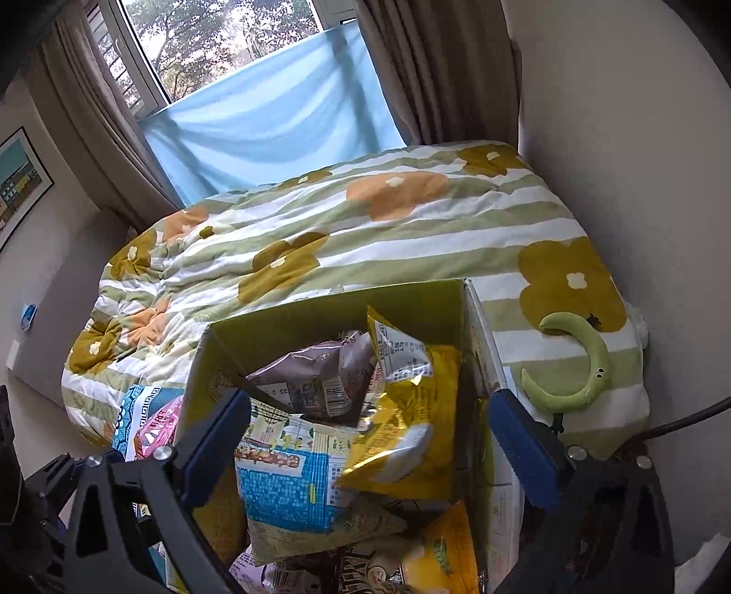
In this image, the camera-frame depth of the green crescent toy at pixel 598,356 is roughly 14 inches.
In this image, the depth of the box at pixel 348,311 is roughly 9 inches.
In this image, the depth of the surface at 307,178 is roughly 42 inches.
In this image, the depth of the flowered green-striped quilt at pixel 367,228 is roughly 29 inches.
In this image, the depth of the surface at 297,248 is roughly 30 inches.
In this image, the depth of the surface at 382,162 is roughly 38 inches.
